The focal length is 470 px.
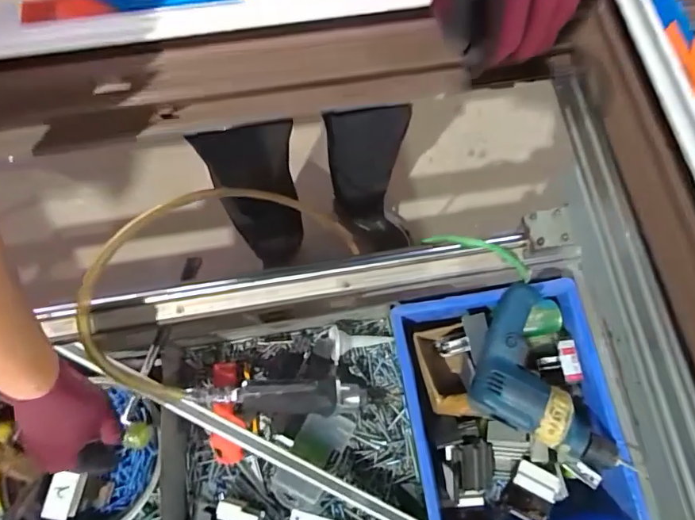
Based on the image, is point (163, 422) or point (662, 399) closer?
point (662, 399)

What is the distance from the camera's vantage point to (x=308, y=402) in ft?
2.142

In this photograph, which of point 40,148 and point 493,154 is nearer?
point 40,148

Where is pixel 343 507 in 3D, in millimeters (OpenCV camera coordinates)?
(-2, 353, 660)

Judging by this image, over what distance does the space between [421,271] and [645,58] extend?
12.92 inches

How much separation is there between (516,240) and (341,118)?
17.44 inches

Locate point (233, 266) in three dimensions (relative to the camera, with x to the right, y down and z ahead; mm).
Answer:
(-284, 19, 1234)

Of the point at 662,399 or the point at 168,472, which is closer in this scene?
the point at 662,399

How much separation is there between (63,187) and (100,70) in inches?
44.07

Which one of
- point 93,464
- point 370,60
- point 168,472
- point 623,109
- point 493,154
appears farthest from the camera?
point 493,154

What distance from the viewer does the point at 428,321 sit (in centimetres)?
70.1

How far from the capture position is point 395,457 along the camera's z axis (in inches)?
26.87

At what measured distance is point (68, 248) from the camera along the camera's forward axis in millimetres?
1359

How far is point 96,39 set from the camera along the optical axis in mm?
383

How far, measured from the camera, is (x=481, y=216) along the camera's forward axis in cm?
131.7

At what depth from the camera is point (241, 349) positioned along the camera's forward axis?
2.421 feet

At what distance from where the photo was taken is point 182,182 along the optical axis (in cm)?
149.8

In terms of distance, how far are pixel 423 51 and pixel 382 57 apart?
41mm

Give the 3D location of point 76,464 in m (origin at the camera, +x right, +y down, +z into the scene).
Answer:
(-0.274, 0.210, 0.508)

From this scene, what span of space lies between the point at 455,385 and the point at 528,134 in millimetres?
976

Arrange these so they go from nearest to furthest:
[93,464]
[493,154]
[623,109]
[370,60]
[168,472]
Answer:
[623,109]
[370,60]
[93,464]
[168,472]
[493,154]

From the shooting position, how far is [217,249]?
123.5 centimetres

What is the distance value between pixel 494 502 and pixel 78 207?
51.77 inches
